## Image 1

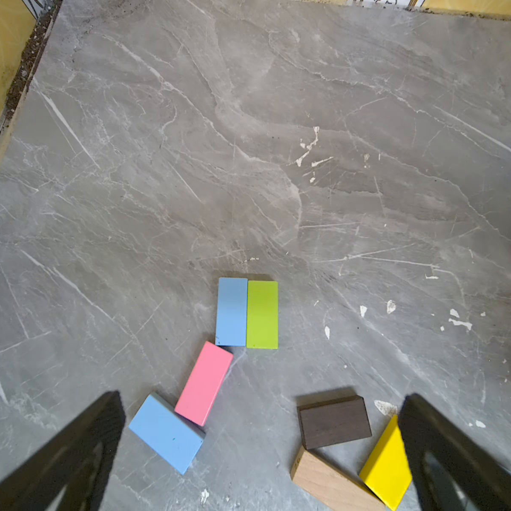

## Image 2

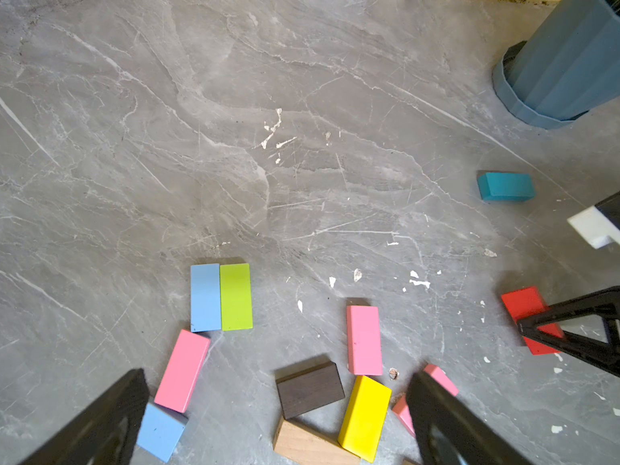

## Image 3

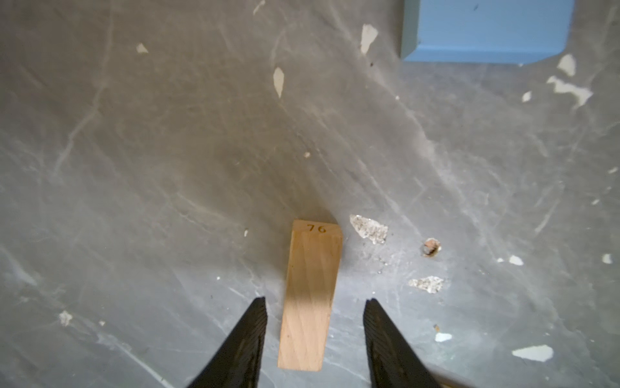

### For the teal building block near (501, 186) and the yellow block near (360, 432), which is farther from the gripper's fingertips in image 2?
The teal building block

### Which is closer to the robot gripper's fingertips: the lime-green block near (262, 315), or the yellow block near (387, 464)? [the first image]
The lime-green block

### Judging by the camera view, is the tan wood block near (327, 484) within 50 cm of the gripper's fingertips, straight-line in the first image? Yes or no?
Yes

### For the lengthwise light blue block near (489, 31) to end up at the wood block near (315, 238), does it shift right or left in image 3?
Left

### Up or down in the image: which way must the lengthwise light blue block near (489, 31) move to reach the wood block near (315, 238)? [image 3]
Down

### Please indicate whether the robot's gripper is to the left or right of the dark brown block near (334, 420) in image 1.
Left

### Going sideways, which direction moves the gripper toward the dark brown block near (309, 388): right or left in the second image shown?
Right

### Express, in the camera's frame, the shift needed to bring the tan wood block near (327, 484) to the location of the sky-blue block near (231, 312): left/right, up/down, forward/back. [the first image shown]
8.2 cm to the left, 12.6 cm up and 3.8 cm forward

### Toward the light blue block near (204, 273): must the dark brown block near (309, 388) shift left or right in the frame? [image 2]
Left

